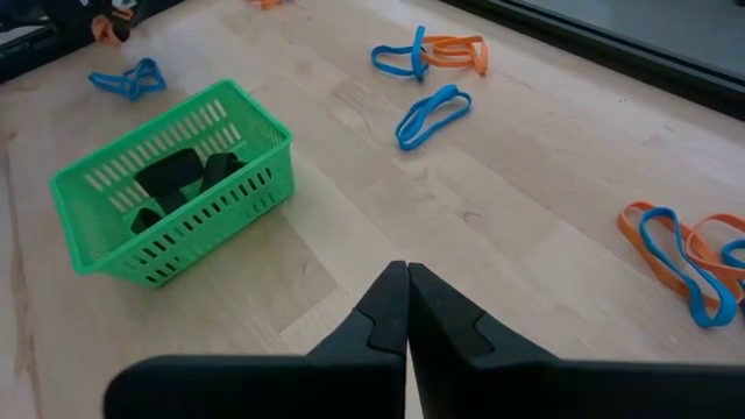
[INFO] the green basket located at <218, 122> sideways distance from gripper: Left 14.5 cm
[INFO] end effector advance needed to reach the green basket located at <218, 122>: 23.0 cm
